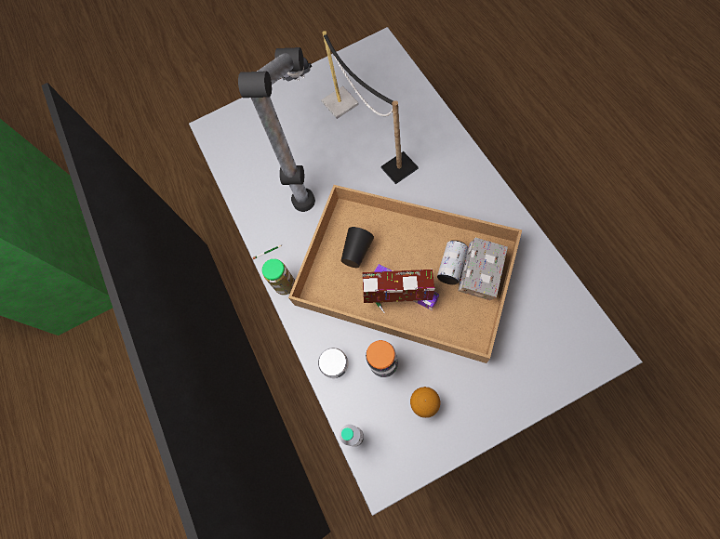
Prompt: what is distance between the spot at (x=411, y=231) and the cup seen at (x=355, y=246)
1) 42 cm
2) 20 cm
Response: 2)

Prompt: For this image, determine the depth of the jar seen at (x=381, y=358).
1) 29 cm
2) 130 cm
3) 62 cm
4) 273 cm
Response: 2)

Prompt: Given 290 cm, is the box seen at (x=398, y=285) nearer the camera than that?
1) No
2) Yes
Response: 2)

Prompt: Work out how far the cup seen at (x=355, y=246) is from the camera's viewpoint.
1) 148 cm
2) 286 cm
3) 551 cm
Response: 1)

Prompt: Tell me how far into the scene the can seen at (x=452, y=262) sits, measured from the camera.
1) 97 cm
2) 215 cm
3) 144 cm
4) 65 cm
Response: 3)

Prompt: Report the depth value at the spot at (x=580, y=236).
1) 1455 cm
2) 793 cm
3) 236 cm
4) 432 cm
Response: 3)

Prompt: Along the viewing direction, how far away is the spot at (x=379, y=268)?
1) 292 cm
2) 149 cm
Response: 2)

